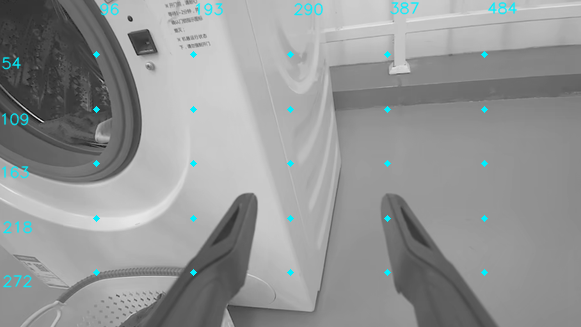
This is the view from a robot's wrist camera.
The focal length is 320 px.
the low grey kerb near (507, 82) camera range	0.852 metres
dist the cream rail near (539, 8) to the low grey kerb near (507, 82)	0.229 metres
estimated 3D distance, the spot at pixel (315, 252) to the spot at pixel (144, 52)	0.362 metres
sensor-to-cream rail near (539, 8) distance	0.821 metres
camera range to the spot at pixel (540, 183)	0.606 metres
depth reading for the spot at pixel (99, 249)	0.499 metres
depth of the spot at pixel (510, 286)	0.466 metres
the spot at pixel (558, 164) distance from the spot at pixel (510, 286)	0.351 metres
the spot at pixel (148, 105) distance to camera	0.330 metres
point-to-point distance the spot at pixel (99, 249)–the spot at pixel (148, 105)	0.295 metres
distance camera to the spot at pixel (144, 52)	0.291 metres
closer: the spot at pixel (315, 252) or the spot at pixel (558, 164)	the spot at pixel (315, 252)
